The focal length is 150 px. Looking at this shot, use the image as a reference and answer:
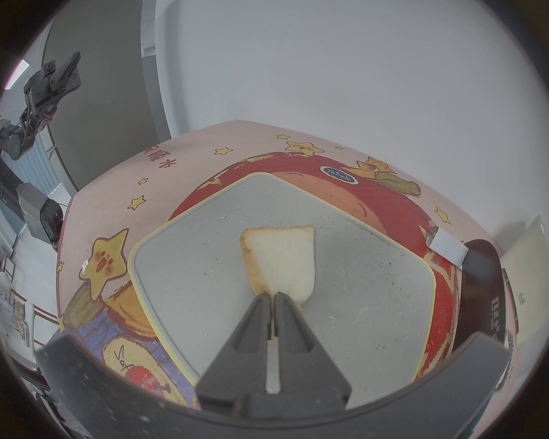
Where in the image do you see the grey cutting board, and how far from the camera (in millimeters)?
(189,268), 108 millimeters

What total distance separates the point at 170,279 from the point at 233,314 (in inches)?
2.33

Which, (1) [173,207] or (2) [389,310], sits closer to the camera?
(2) [389,310]

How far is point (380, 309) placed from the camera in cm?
8.9

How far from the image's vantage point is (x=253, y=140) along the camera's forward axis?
0.317m

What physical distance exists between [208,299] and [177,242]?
0.064 metres

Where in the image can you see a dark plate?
(482,286)

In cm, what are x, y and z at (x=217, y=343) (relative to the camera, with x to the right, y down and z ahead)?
(-3.6, 7.9, 7.4)

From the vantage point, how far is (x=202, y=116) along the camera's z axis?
600 mm

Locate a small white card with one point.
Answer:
(447, 247)

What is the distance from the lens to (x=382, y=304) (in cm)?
9.1

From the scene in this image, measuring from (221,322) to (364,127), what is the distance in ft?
1.396

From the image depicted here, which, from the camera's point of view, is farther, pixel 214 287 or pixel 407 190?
pixel 407 190

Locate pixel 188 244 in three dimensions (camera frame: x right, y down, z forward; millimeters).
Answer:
(-79, 23, 124)

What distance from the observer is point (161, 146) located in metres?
0.311

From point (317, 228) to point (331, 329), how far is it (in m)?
0.090

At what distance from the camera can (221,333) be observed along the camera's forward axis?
0.079m

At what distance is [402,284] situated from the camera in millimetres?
101

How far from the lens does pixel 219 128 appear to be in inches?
15.71
